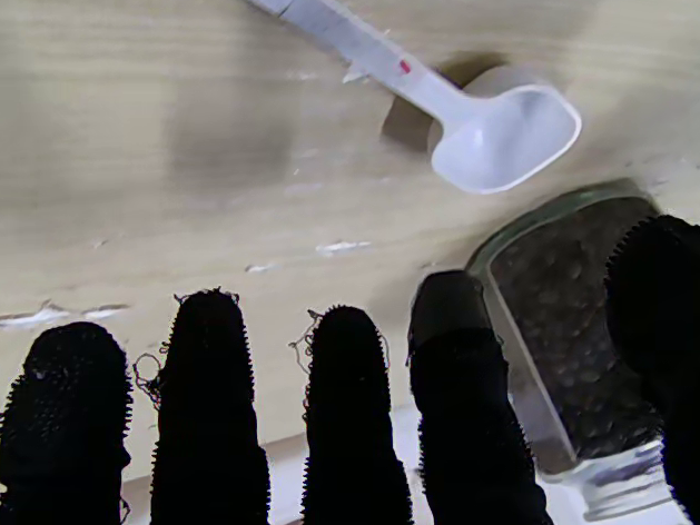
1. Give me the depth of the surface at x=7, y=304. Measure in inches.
9.0 in
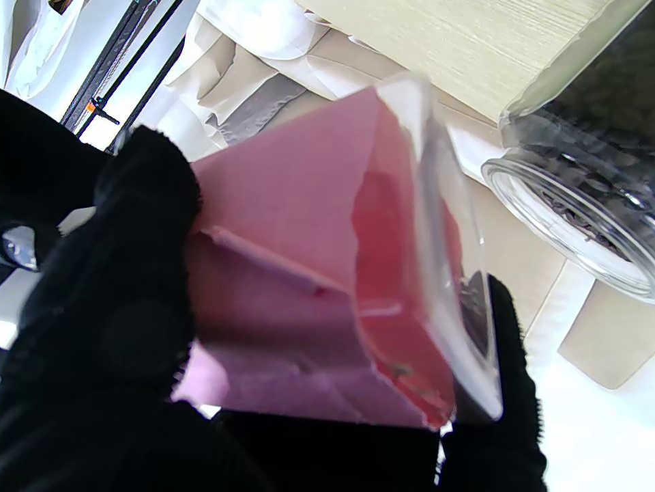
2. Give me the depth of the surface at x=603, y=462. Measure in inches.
15.9 in
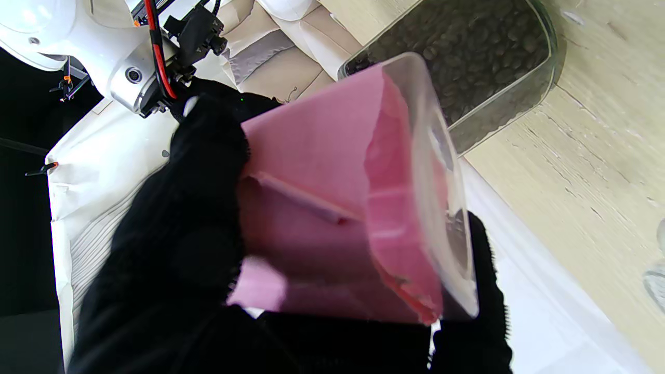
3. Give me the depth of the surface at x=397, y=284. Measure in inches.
2.8 in
